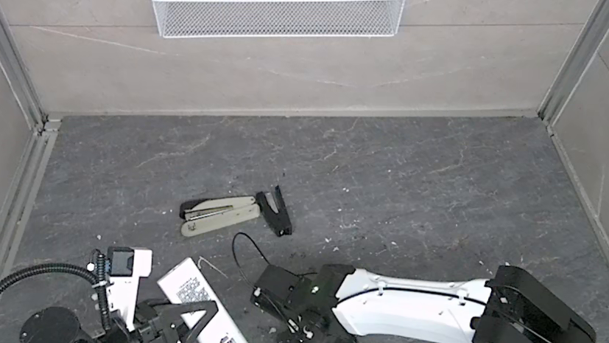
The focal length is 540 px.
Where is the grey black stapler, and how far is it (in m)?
(201, 215), 1.036 m
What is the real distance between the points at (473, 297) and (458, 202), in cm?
59.2
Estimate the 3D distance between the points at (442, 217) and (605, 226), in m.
0.349
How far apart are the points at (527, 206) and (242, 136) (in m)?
0.607
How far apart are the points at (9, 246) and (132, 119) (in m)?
0.376
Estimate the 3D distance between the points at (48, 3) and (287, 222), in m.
0.625
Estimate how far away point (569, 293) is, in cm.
96.3
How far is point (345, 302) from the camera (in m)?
0.612
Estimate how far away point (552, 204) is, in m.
1.084
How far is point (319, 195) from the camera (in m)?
1.094
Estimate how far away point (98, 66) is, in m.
1.160
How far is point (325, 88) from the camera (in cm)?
121.2
